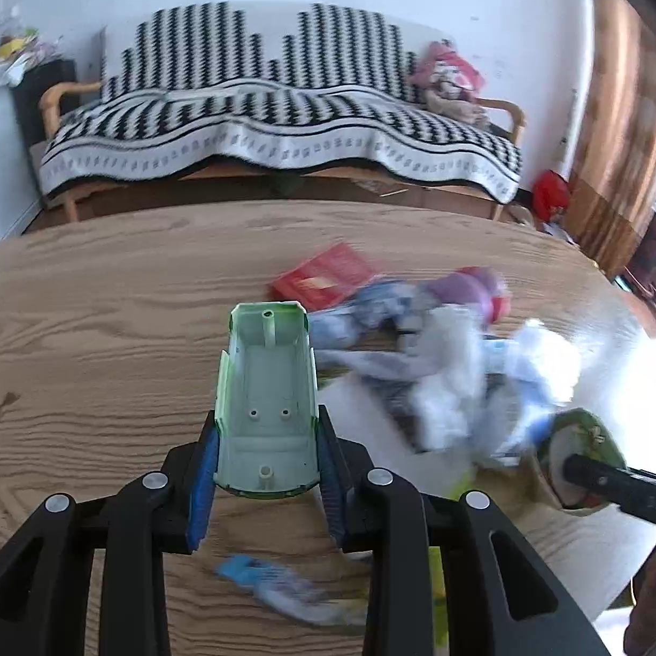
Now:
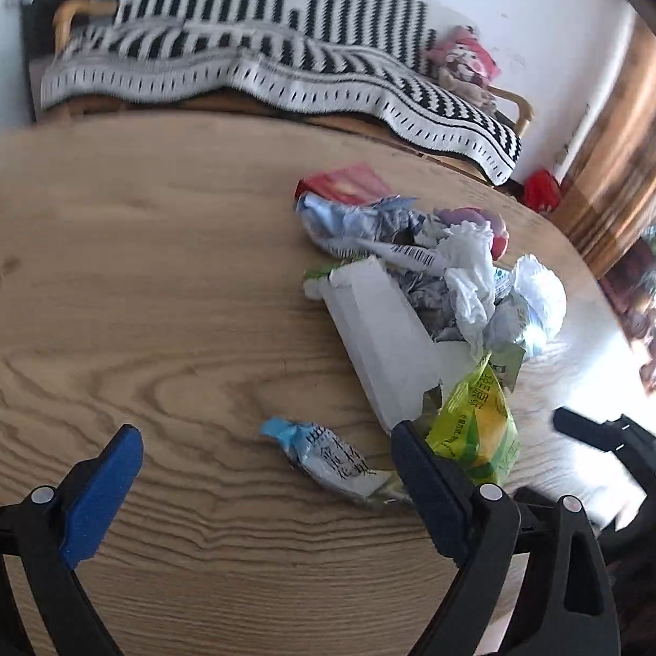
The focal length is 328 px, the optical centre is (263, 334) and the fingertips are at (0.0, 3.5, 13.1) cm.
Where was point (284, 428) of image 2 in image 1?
[241, 569]
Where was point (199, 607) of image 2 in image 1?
out of view
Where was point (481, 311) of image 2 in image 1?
[458, 425]
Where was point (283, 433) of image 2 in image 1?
[240, 574]
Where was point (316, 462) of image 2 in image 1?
[274, 595]
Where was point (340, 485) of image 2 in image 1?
[298, 614]
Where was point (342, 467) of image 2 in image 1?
[302, 596]
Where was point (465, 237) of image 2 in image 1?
[447, 326]
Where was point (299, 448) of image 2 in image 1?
[255, 586]
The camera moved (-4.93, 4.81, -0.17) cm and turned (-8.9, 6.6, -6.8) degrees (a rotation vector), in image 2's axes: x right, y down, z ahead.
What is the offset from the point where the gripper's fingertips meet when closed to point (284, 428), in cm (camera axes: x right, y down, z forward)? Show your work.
Match in image 1: (241, 569)
Lens distortion: too large to triangulate
Depth by eye ≈ 14.9 cm
Right of the camera = (x − centre x) × depth / focal length = (284 − 263) × 14.9 / 328 = 1.0 cm
Down from the camera = (y − centre y) × depth / focal length = (428 − 334) × 14.9 / 328 = 4.3 cm
Offset = (right, down, depth) − fingertips = (1.0, 4.3, 14.9) − (0.0, 3.5, 13.1) = (1.0, 0.8, 1.8) cm
Would the fingertips close on that exact spot? no
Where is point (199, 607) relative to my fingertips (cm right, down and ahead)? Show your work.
Match in image 1: out of view, so can't triangulate
Depth by eye ≈ 11.1 cm
Right of the camera ≈ -3.0 cm
Down from the camera ≈ 12.8 cm
Offset = (right, down, depth) − fingertips = (-3.0, 12.8, 11.1) − (0.0, 3.5, 13.1) = (-3.0, 9.3, -2.0) cm
Would the fingertips close on that exact spot? no
